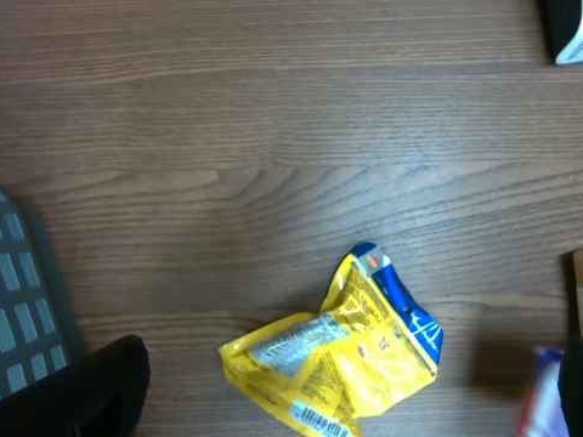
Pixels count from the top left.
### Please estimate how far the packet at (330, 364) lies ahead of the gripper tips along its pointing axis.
It's 0.175 meters.

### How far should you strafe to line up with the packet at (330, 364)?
Roughly 0.015 meters to the left.

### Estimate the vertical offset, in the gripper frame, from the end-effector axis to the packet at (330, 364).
About 0.186 meters down.

